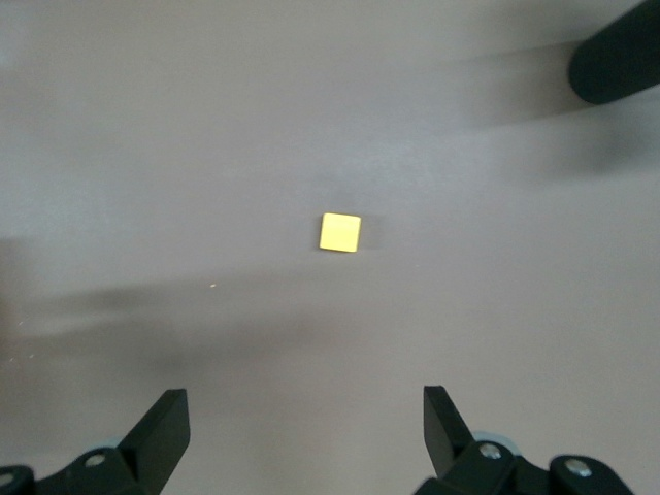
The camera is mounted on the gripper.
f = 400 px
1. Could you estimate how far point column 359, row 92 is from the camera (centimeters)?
58.0
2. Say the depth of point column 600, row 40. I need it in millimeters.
515
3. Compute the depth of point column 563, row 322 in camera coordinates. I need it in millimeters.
611
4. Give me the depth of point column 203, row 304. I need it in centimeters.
61.6
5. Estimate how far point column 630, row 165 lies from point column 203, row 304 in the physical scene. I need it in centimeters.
67.5
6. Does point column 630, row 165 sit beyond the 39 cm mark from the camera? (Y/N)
Y
